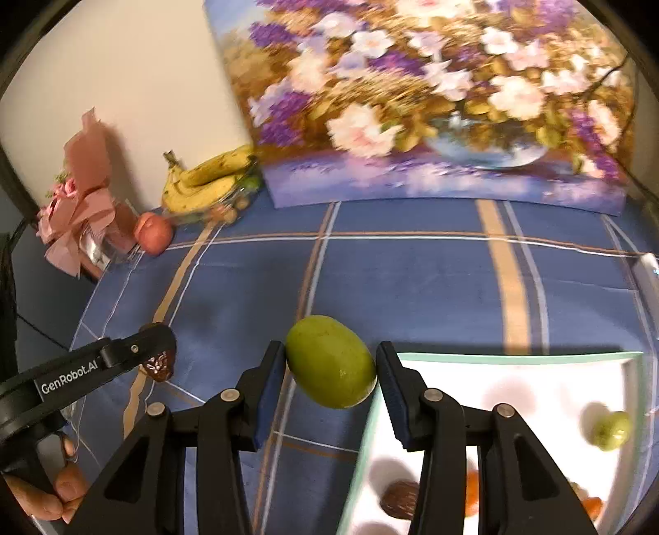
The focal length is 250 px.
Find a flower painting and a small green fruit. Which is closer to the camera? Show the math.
Flower painting: pixel (360, 99), depth ≈ 22.9 cm
Small green fruit: pixel (330, 363), depth ≈ 10.0 cm
Compare the depths: 10.0 < 22.9
Closer to the camera: small green fruit
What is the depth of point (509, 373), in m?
0.162
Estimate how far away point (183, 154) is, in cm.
39.5
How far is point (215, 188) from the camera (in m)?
0.350
